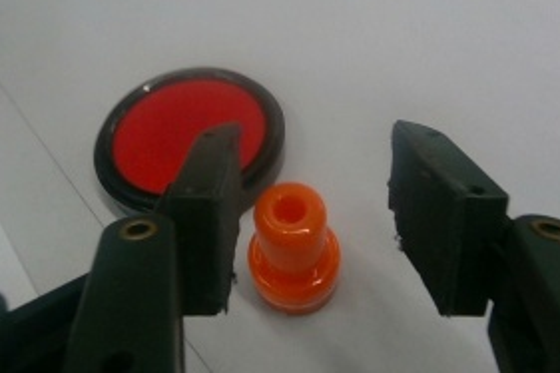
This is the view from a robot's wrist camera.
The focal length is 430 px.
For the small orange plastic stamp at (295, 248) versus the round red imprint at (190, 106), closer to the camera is the small orange plastic stamp.
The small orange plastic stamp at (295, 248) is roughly 2.5 centimetres across.
